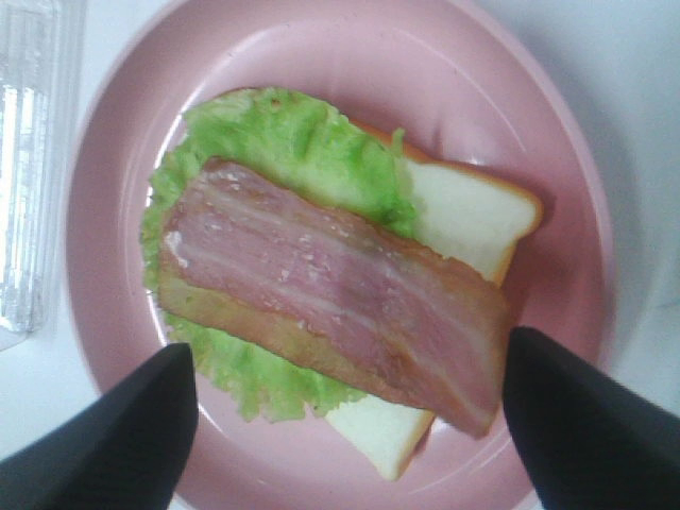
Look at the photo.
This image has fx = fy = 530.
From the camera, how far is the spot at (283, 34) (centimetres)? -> Roughly 19.2 cm.
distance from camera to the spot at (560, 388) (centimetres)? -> Estimated at 9.4 cm.
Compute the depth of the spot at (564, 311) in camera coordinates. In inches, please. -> The depth is 6.3 in.
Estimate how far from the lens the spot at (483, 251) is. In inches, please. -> Somewhere near 6.3 in.
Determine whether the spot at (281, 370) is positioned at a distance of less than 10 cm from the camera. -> no
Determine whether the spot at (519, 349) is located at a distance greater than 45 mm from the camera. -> yes
